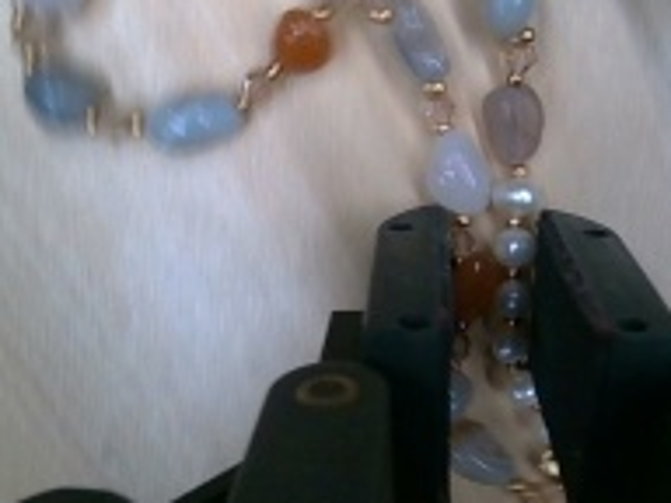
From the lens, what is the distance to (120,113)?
11.1cm

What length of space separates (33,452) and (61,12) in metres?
0.065

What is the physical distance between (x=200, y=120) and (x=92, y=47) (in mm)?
18

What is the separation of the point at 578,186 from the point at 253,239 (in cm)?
4.8

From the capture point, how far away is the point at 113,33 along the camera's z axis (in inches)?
4.29

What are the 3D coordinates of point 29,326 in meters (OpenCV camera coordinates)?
(-0.044, 0.011, 0.118)

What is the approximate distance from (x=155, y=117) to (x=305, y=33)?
0.024m

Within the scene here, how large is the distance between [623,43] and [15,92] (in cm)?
8.6

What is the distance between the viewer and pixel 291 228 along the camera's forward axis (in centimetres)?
11.2

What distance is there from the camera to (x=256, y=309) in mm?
115

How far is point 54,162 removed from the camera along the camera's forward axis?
113mm

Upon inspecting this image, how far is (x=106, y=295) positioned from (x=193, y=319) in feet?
0.043

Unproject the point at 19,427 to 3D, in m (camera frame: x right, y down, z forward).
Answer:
(-0.047, 0.027, 0.122)

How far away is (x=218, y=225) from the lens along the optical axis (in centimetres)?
11.3

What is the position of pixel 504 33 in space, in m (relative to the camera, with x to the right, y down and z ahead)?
(0.024, -0.031, 0.104)

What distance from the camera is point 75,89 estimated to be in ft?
0.358

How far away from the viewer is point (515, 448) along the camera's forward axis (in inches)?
3.94

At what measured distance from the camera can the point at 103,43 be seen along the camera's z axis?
109 millimetres
